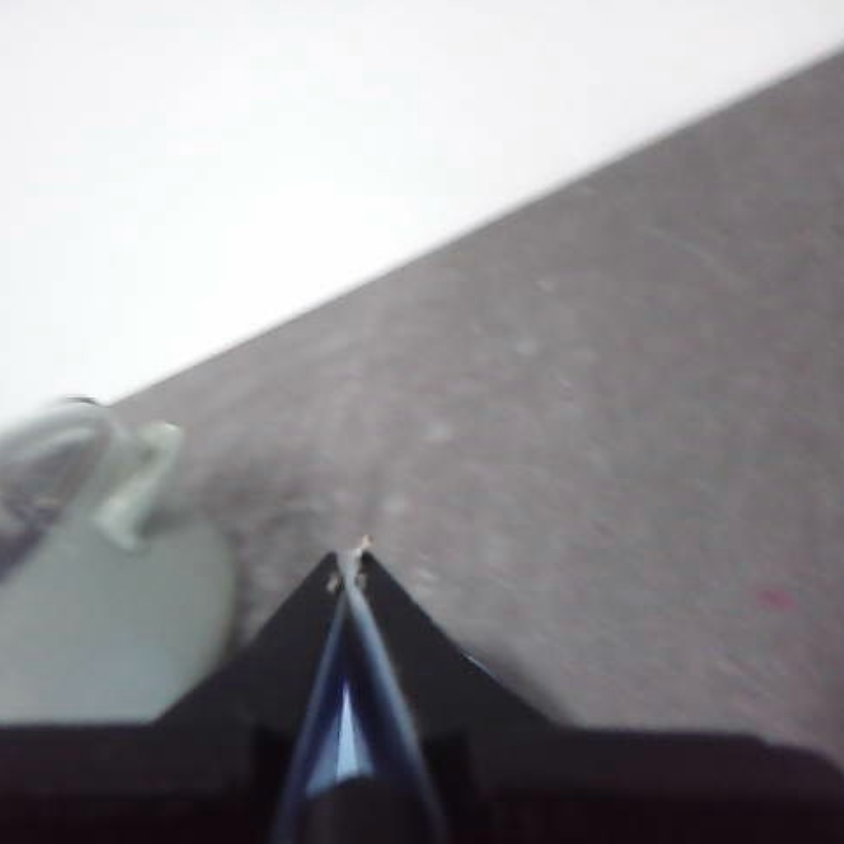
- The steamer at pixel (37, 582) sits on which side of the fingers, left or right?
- left
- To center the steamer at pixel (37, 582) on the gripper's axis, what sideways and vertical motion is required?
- 13.2 cm to the left, 11.6 cm down
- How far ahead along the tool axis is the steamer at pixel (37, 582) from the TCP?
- around 17.7 cm
